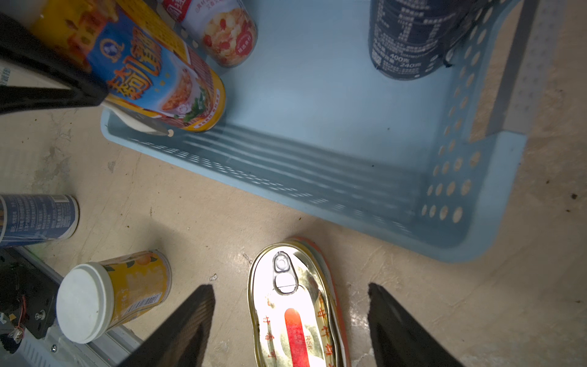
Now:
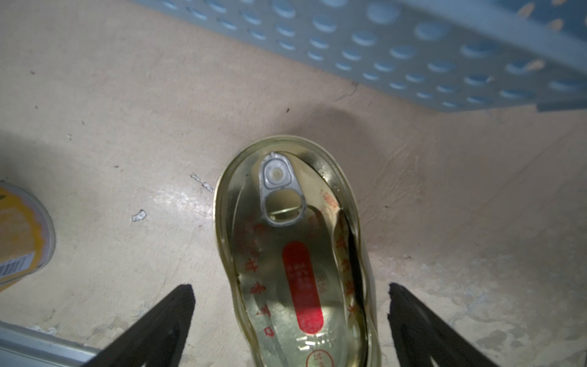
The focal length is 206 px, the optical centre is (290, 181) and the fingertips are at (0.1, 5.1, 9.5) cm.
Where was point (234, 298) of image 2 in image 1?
[255, 341]
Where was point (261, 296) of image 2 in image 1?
[271, 343]
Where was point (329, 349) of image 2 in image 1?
out of view
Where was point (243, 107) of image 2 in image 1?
[275, 216]
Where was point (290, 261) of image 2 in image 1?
[289, 321]
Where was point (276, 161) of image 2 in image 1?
[282, 256]
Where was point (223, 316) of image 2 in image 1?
[252, 360]
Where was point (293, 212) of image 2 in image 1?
[291, 288]
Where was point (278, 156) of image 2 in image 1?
[283, 253]
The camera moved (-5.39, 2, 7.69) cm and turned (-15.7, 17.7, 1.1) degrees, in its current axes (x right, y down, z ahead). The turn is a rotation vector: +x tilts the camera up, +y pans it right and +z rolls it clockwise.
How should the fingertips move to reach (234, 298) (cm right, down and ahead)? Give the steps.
Same point in image 1: (255, 341)
Lens distortion: small
Without the rotation = (255, 341) rotated by (15.7, -17.7, -1.1) degrees = (197, 276)
Disparity in x = 197 − 234 = -37 px
Pixels from centre = 197 − 290 = -93 px
Depth = (focal length × move right − pixels from centre × move ahead) / disparity = (206 × (-5.39) − (-93) × 7.69) / (-37) = (-1110.34 − (-715.17)) / (-37) = -395.17 / (-37) = 10.7 cm
Right of the camera ≈ -2.9 cm
Down from the camera ≈ 5.7 cm
From the fingertips = (right, down, depth) − fingertips = (-2.9, 5.7, 10.7) − (0.1, 5.1, 9.5) = (-3.0, 0.6, 1.2) cm
Is that point where the fingertips would close? maybe
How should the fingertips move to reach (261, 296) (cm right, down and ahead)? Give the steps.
Same point in image 1: (271, 343)
Lens distortion: small
Without the rotation = (271, 343) rotated by (15.7, -17.7, -1.1) degrees = (213, 275)
Disparity in x = 213 − 261 = -48 px
Pixels from centre = 213 − 290 = -77 px
Depth = (focal length × move right − pixels from centre × move ahead) / disparity = (206 × (-5.39) − (-77) × 7.69) / (-48) = (-1110.34 − (-592.13)) / (-48) = -518.21 / (-48) = 10.8 cm
Right of the camera ≈ -1.5 cm
Down from the camera ≈ 5.6 cm
From the fingertips = (right, down, depth) − fingertips = (-1.5, 5.6, 10.8) − (0.1, 5.1, 9.5) = (-1.6, 0.5, 1.3) cm
Is that point where the fingertips would close? maybe
